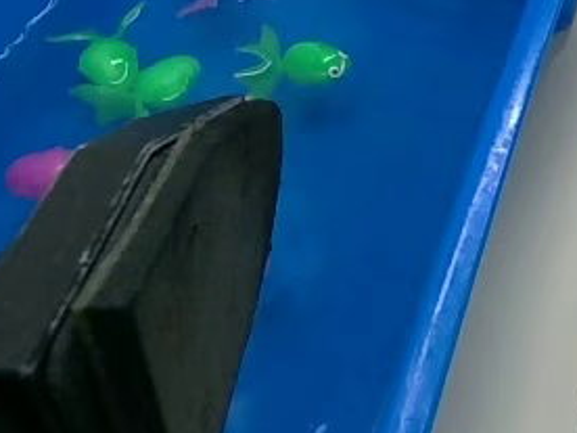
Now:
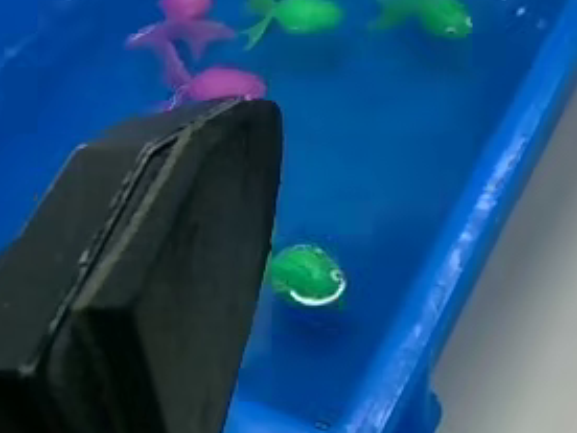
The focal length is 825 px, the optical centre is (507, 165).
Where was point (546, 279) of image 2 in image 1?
[506, 348]
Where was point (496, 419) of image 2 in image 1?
out of view
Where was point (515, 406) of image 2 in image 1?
out of view
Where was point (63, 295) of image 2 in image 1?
on the gripper
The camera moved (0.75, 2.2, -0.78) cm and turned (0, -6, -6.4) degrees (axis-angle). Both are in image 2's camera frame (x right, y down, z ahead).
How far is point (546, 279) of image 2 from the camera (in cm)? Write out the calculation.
Match in image 1: (506, 348)
Lens distortion: small
With the camera's turn undone = (506, 348) rotated by (0, 6, 6.4) degrees = (572, 352)
Disparity in y = 352 - 279 = 73 px
Pixels from centre = 352 - 165 = 187 px
Depth = (focal length * move down - pixels from centre * move ahead) / disparity = (825 * 2.2 - 187 * (-0.78)) / 73 = (1815 - (-145.86)) / 73 = 1960.86 / 73 = 26.9 cm
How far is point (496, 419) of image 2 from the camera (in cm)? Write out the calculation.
Match in image 1: out of view, so can't triangulate
Depth by eye ≈ 23.4 cm
